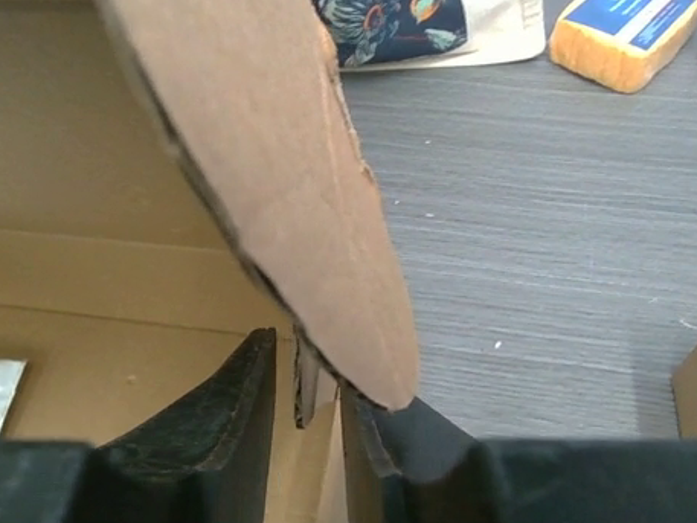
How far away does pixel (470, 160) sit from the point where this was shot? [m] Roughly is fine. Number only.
0.38
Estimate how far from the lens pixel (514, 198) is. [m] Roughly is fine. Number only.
0.36
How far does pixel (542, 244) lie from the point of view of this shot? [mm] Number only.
337
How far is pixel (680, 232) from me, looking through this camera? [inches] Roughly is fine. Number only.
13
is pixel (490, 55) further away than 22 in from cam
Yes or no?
no
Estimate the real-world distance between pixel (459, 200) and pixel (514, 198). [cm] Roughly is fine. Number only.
3
